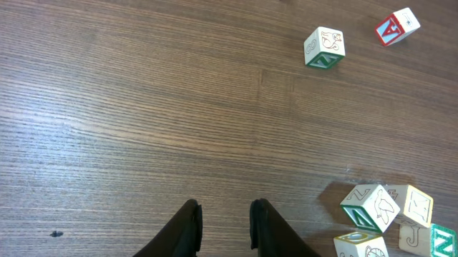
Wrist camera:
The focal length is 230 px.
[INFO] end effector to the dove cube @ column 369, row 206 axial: 3.1 inches
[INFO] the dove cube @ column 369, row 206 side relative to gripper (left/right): right
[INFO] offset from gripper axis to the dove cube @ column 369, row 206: 4.8 inches to the right and 3.0 inches down
